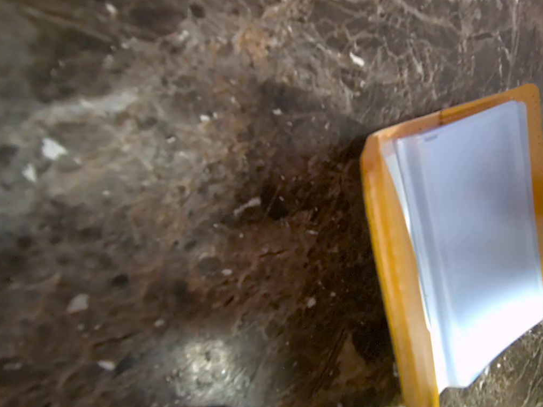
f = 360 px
Tell me which of point <483, 194> and point <276, 155> is more distant from the lens. That's point <483, 194>.
Give the depth of point <286, 226> relative to the camera. Around 10 cm.
Along the viewing direction, how far away is point <36, 43>? Approximately 8 cm.
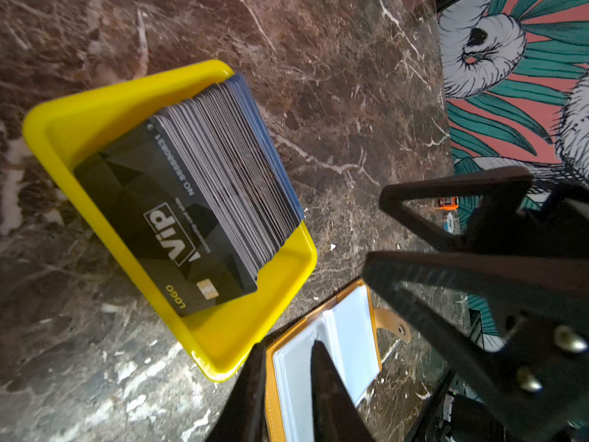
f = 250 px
Tell me which of point <175, 184> and point <420, 393> is more distant from the lens. That's point <420, 393>.
Give the depth of point <99, 388> relative to the camera. Around 12 cm.
Along the viewing direction, how far away is point <489, 215>? Approximately 15 cm.
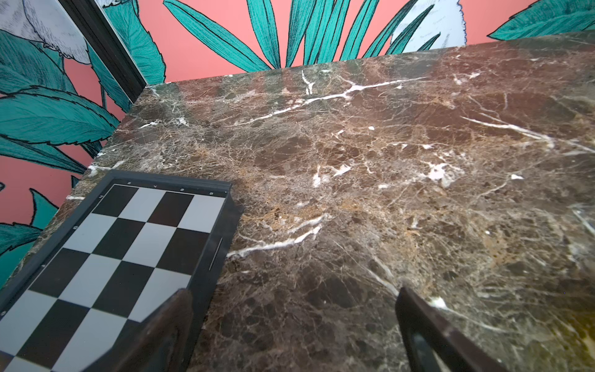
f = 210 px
Tell me which of point <51, 146> and point <147, 348> is more distant from the lens. That's point <51, 146>.
Give the depth of point <248, 42> relative to the camera. Around 36 cm.
Along the viewing direction, how far away is point <90, 154>? Approximately 32 cm.
